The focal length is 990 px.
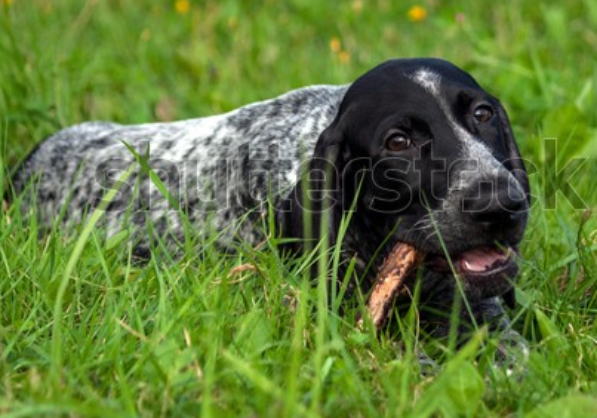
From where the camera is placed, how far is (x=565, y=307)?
132 inches

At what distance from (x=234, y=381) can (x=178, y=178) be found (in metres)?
1.80

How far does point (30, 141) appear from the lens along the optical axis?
5114mm

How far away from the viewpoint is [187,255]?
3405 millimetres

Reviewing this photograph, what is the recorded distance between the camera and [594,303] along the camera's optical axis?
11.2ft

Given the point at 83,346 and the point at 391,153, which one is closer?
the point at 83,346

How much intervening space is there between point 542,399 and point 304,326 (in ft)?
2.33

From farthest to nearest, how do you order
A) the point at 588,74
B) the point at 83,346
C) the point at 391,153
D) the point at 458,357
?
the point at 588,74, the point at 391,153, the point at 83,346, the point at 458,357

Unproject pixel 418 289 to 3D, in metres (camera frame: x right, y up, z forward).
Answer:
(0.40, -0.27, 3.28)

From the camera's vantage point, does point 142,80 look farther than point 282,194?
Yes

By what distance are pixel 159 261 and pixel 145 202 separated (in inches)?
23.5

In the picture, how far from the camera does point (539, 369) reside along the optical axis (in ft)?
9.23

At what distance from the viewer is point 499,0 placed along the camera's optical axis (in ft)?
23.6

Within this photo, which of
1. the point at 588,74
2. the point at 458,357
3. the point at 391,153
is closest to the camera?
the point at 458,357

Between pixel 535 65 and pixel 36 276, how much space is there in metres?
2.98

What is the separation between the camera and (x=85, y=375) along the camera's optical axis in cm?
267

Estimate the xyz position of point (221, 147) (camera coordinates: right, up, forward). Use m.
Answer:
(-0.33, 0.27, 4.31)

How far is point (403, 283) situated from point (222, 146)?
4.11 ft

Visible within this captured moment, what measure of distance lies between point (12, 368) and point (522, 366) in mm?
1444

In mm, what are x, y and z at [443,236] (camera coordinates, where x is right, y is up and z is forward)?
(479, -90, 3253)

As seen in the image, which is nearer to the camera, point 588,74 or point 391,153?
point 391,153

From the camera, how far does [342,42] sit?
6331 millimetres

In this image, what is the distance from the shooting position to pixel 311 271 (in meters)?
3.44
